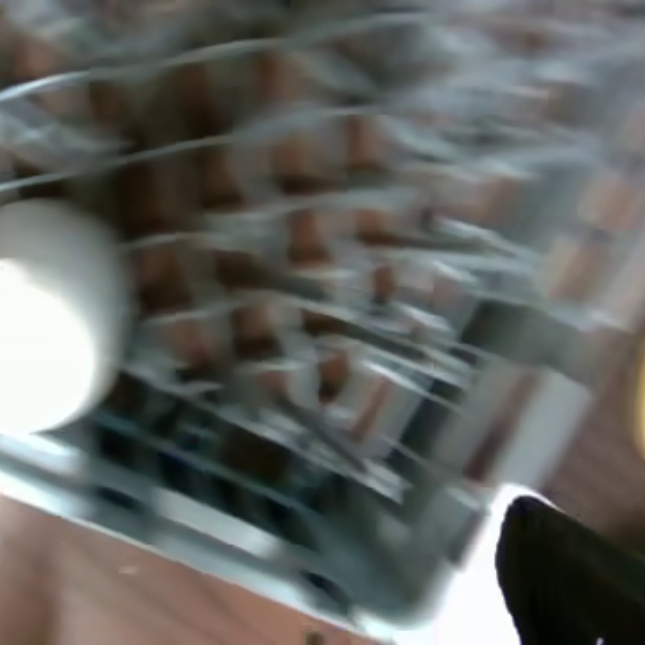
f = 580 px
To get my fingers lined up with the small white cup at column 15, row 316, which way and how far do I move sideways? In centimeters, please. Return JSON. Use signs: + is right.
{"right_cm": -6.6}

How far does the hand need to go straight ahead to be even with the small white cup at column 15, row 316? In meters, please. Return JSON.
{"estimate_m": 0.086}

